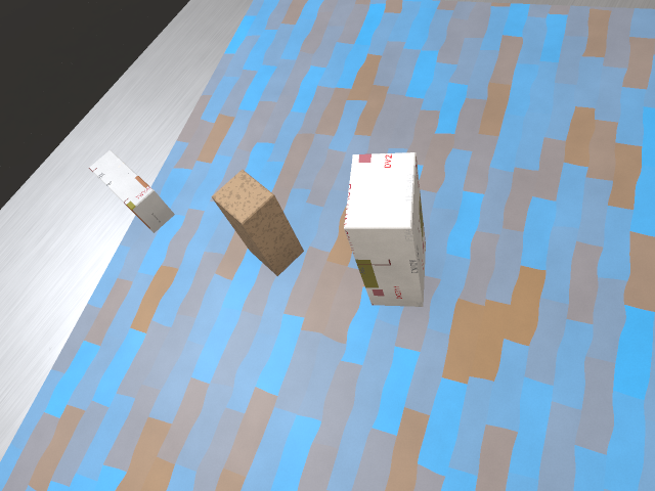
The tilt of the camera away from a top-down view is 31°.
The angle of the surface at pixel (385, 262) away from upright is 0°.
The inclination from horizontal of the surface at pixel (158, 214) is 90°.
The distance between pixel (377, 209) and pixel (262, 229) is 10.1 cm.
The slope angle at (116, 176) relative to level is 0°.
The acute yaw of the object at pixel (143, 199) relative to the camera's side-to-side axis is 45°.
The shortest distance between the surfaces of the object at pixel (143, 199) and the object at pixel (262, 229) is 8.4 cm.
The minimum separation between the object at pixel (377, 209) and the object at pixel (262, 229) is 5.7 cm.
